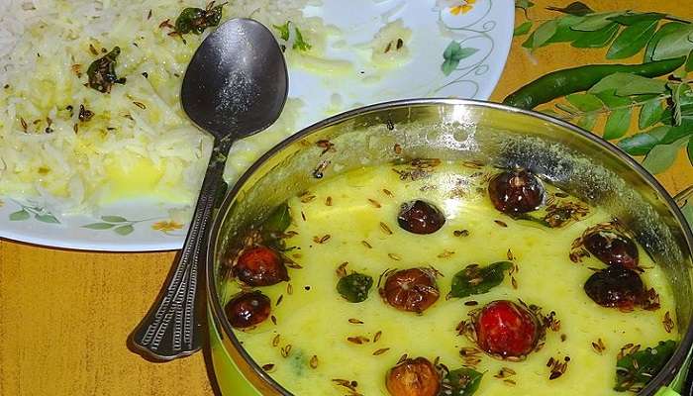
The real width of the green chili at (x=582, y=80) is roughly 1.2 cm.
Of the green chili at (x=582, y=80) and the ornate spoon handle at (x=181, y=282), the one nearer the lens is the ornate spoon handle.
The actual length of the green chili at (x=582, y=80) is close to 9.1 cm.
